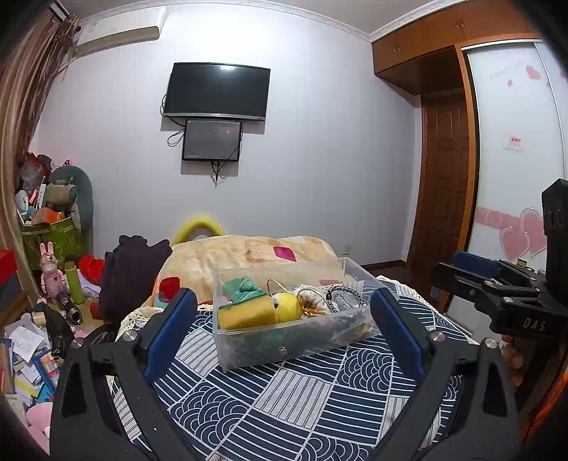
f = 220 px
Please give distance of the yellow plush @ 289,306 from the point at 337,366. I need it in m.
0.108 meters
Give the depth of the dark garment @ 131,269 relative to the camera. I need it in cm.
58.3 centimeters
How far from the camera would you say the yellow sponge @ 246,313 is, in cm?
22.0 centimeters
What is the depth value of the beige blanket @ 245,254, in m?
0.790 meters
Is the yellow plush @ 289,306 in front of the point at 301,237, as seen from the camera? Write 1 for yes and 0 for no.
1
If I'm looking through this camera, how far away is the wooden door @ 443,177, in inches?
67.8 inches
